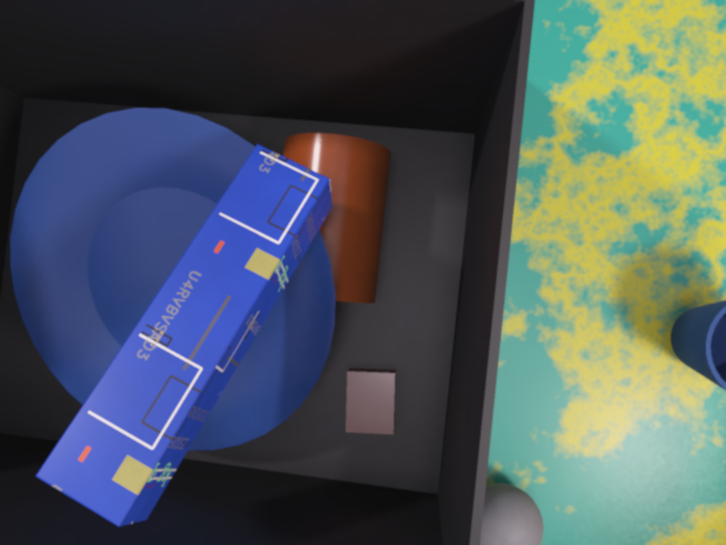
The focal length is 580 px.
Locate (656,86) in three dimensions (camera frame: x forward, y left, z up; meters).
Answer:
(0.459, -0.234, 0.148)

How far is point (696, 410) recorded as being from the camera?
44.9cm

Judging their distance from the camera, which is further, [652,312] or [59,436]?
[59,436]

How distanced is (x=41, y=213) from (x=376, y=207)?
23.8 cm

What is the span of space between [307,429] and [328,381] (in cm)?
4.3

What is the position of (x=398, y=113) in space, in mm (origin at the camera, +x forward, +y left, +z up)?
(433, -27, 120)

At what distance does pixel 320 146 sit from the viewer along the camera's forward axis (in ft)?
1.305

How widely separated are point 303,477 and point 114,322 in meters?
0.192

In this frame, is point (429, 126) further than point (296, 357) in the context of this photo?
Yes

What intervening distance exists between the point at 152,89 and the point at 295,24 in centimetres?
18.9

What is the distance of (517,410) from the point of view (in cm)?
46.1

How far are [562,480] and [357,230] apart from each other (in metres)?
0.258

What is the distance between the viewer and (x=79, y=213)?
41.0 centimetres

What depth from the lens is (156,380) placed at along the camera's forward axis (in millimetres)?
285

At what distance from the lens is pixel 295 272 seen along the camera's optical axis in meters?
0.383

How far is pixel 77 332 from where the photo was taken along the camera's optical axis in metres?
0.435

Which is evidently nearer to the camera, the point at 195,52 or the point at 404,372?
the point at 195,52

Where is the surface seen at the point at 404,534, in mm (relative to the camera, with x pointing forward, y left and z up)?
(379, -27, -172)

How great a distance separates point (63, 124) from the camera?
1.642 ft

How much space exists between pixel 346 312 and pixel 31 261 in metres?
0.238

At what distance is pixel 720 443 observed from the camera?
446 millimetres

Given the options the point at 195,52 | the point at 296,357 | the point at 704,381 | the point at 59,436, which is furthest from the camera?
the point at 59,436

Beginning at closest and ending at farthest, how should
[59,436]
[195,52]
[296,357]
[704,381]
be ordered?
[195,52], [296,357], [704,381], [59,436]
